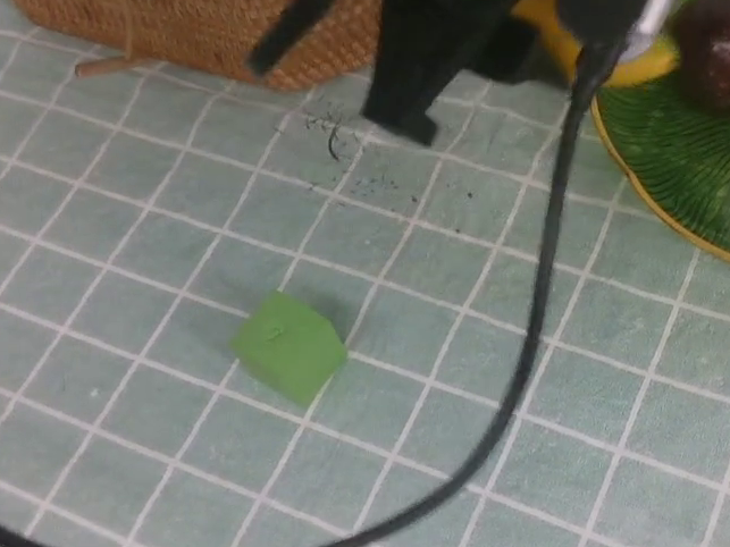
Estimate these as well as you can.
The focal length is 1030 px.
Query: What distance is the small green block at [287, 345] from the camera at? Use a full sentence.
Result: The small green block at [287, 345] lies at roughly 0.482 meters from the camera.
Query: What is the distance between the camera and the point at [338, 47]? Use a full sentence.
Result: Seen from the camera, the point at [338, 47] lies at a depth of 0.587 meters.
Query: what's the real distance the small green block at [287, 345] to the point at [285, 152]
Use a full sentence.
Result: Between the small green block at [287, 345] and the point at [285, 152], the distance is 0.146 meters.
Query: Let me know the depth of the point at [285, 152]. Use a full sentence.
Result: The camera is separated from the point at [285, 152] by 0.587 meters.
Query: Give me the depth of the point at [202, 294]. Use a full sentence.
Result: The point at [202, 294] lies at roughly 0.549 meters from the camera.
